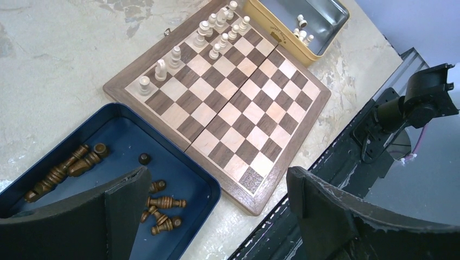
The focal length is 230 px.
Robot self-check: advance 4 inches in gripper direction; still short of the dark blue tray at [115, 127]? Format: JSON
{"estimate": true}

how far in front of the tool tip is the chessboard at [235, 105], along the approach
Use inches. Format: JSON
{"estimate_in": 8.1}

How far do I need to slide sideways to line up with the dark blue tray? Use inches. Format: JSON Positive means left.
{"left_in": 6.2}

Q: lateral offset of the chessboard from the end effector's fingertips. Use inches. Format: JSON Count left as positive.
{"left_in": -0.5}

